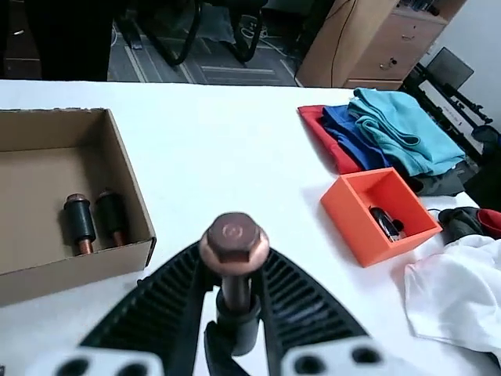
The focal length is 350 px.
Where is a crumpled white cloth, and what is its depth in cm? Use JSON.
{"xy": [454, 291], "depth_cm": 40.0}
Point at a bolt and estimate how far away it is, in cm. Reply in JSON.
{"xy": [233, 237], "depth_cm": 10.9}
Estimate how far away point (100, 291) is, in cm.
28.6
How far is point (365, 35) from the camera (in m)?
1.666
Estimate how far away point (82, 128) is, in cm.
34.3
